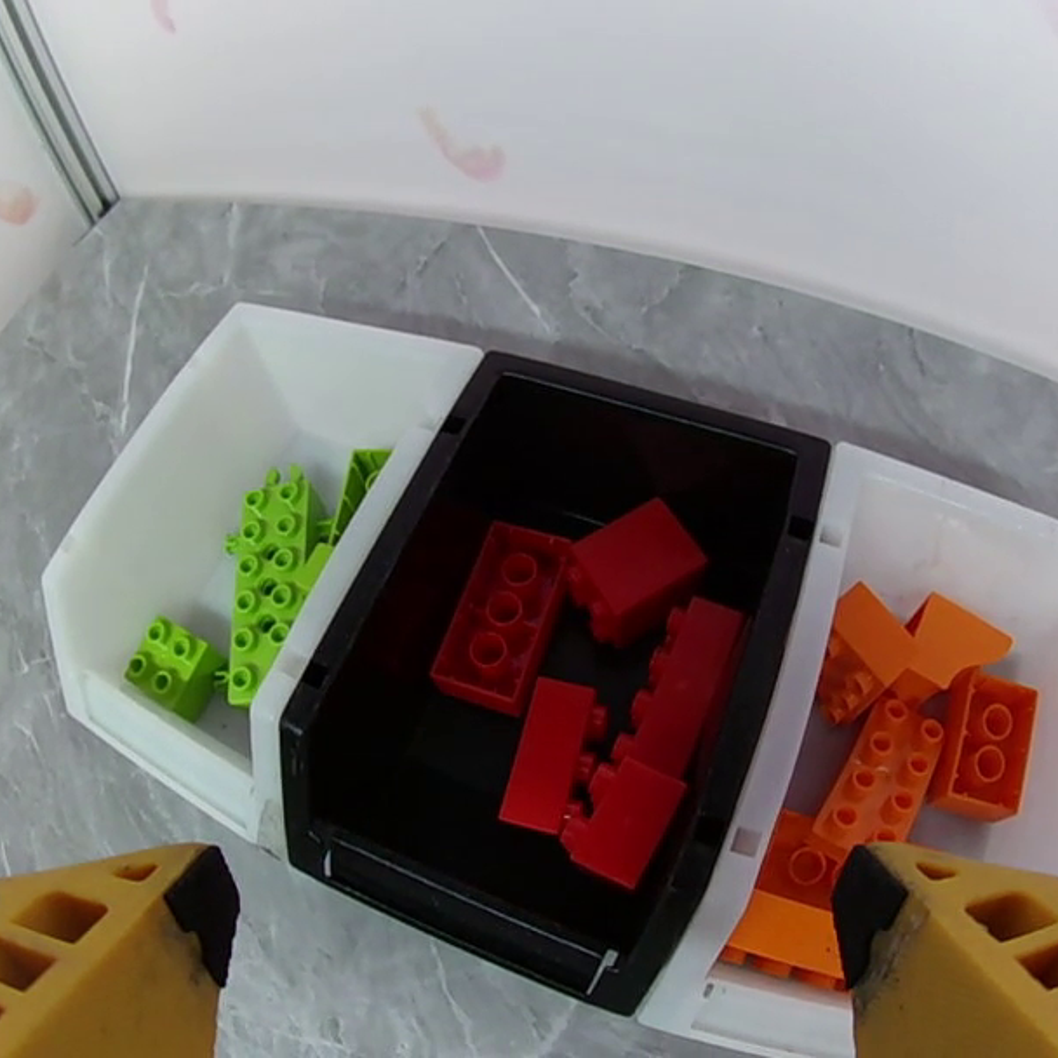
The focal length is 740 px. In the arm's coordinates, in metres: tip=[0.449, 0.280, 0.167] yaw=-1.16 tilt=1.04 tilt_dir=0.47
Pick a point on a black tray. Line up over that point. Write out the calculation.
Black tray: at (580, 409)
Going straight down, the gripper lands at: (586, 919)
Offset right in the picture ≈ 0.007 m
Offset up in the picture ≈ 0.155 m
Picture right, in the arm's axes = (cos(yaw), sin(yaw)) = (cos(-1.16), sin(-1.16)) = (0.399, -0.917)
Picture up, in the arm's axes = (-sin(yaw), cos(yaw)) = (0.917, 0.399)
Move = offset right · picture right + offset up · picture up = 0.007 · (0.399, -0.917) + 0.155 · (0.917, 0.399) = (0.145, 0.055) m
Target = tip + move = (0.449, 0.280) + (0.145, 0.055) = (0.594, 0.335) m
Length of the move = √(0.145² + 0.055²) = 0.155 m
Lined up to begin with (within 0.02 m)? 0.155 ≥ 0.02, so no
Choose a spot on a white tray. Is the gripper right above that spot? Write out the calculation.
White tray: at (162, 505)
Going straight down, the gripper lands at: (586, 919)
Offset right in the picture ≈ -0.160 m
Offset up in the picture ≈ 0.146 m
Picture right, in the arm's axes = (cos(yaw), sin(yaw)) = (cos(-1.16), sin(-1.16)) = (0.399, -0.917)
Picture up, in the arm's axes = (-sin(yaw), cos(yaw)) = (0.917, 0.399)
Move = offset right · picture right + offset up · picture up = -0.160 · (0.399, -0.917) + 0.146 · (0.917, 0.399) = (0.070, 0.205) m
Target = tip + move = (0.449, 0.280) + (0.070, 0.205) = (0.519, 0.485) m
Length of the move = √(0.070² + 0.205²) = 0.217 m
Lined up (within 0.02 m)? 0.217 ≥ 0.02, so no
